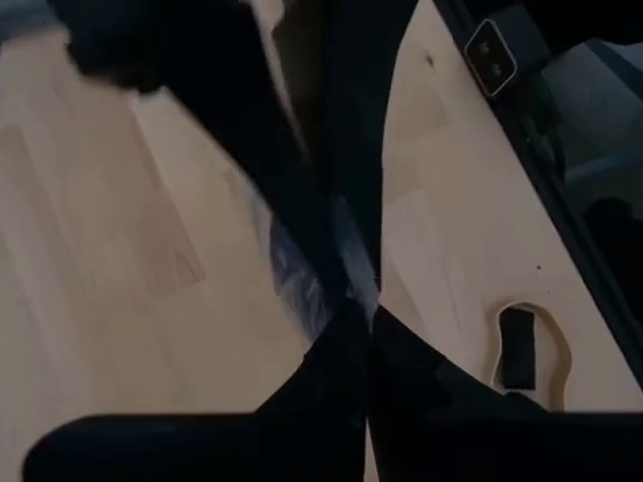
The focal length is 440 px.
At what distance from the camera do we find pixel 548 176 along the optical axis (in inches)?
12.50

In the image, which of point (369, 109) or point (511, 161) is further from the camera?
point (511, 161)

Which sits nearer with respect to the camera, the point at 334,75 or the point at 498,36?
the point at 334,75

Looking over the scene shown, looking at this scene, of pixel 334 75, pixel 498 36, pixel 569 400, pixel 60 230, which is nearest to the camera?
pixel 334 75

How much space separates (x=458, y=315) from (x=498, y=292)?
0.110 feet

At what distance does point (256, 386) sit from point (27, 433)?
6.71 inches

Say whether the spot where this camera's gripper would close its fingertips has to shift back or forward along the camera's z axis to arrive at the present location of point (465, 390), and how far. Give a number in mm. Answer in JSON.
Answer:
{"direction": "back", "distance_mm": 46}

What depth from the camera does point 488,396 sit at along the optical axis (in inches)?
2.45

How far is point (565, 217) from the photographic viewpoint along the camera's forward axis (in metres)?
0.31

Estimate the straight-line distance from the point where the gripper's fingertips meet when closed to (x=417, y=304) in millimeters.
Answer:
212

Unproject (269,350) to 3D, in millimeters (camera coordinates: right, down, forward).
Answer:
(-37, 79, 312)

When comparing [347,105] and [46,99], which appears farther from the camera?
[46,99]

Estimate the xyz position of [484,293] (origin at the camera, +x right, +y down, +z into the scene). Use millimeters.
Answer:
(118, 38, 311)

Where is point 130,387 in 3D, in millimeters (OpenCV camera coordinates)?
(-138, 106, 313)

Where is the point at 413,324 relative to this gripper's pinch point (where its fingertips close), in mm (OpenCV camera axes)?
(54, 40, 202)

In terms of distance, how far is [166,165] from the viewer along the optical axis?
12.91 inches

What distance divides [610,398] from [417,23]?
0.31m

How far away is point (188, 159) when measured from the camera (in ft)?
1.08

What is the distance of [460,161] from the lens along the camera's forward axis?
1.052 feet

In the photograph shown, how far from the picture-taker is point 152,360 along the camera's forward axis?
1.032 ft

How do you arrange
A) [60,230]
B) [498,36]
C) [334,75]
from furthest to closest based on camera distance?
[60,230] → [498,36] → [334,75]

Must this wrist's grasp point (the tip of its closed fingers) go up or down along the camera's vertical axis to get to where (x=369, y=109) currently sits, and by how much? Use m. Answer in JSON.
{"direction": "up", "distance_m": 0.048}

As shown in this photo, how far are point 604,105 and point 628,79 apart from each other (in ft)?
0.24

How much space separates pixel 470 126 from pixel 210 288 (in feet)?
0.74

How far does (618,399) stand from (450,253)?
0.16 metres

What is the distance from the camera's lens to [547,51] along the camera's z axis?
0.898ft

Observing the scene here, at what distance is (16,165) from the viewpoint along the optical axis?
33.2cm
